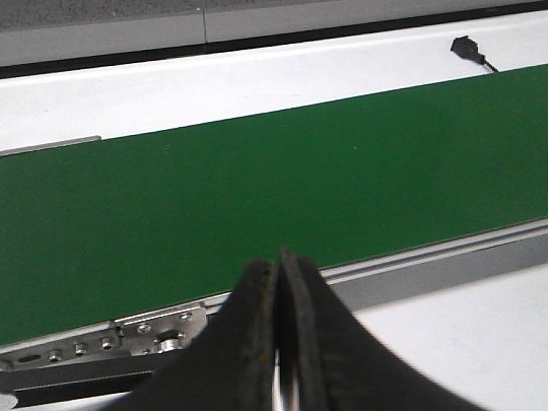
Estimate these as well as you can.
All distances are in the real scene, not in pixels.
What's the length of the vector from pixel 218,84 to pixel 101,252? Round it.
Answer:
26 cm
Where along the depth axis is pixel 101,252, counting from the camera? Round it.
Answer:
Close to 32 cm.
What's the distance from my viewpoint to pixel 187,377? Round it.
Answer:
The camera is 7 cm from pixel 187,377.
what's the real distance pixel 218,387 to pixel 45,27
Round it.
Answer:
52 cm or so.
Distance from pixel 100,22 to pixel 194,182? Round it.
Answer:
The distance is about 25 cm.
